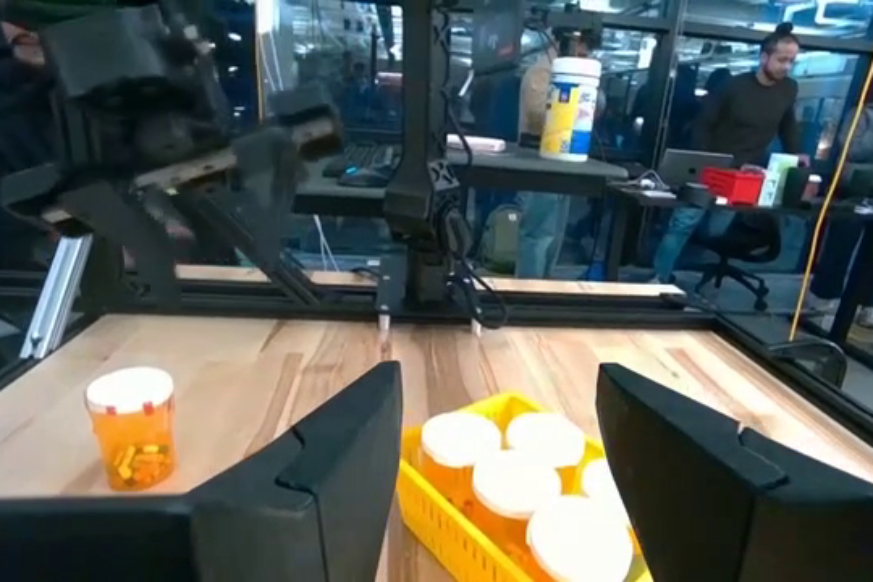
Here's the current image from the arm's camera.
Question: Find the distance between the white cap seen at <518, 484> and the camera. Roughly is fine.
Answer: 27cm

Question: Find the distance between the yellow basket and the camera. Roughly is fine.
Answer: 26cm

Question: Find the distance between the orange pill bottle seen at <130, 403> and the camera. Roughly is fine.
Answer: 31cm

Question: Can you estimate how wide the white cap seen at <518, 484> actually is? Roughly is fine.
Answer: 4cm

